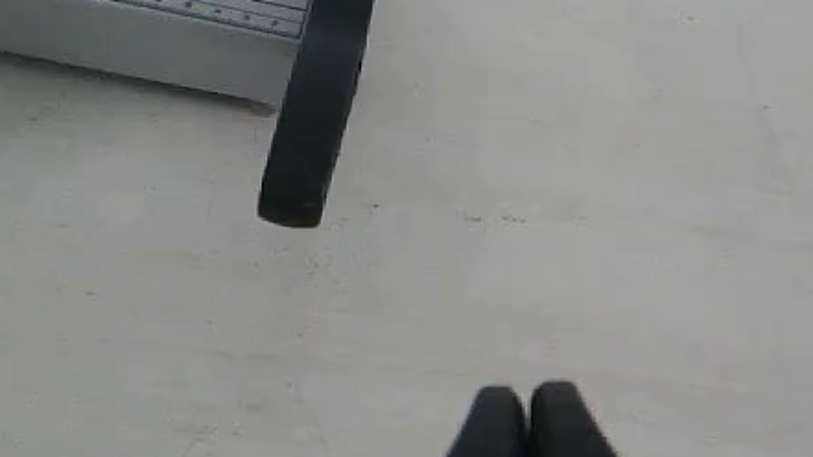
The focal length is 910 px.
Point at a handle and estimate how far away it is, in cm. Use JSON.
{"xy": [321, 107], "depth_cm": 26.7}
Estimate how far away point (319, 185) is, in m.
0.252
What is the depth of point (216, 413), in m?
0.265
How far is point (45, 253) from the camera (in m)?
0.288
